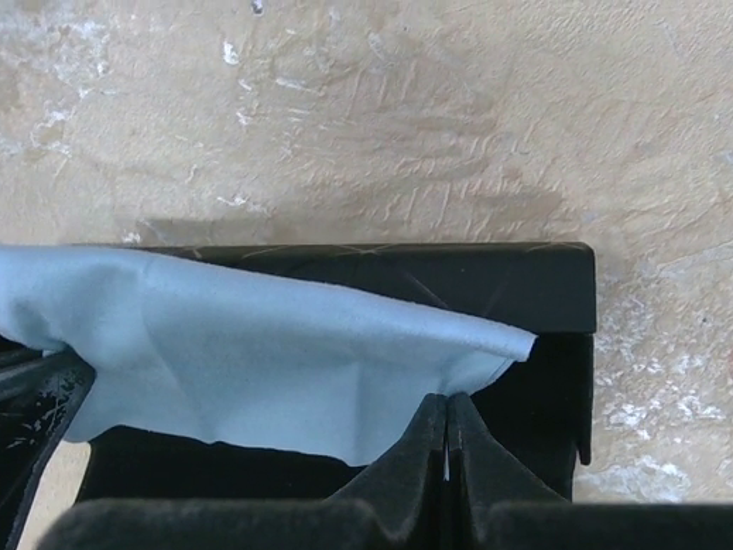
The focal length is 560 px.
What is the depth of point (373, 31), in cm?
14.0
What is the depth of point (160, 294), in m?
0.13
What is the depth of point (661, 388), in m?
0.16
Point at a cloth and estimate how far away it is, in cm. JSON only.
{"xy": [205, 352], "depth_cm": 14.0}
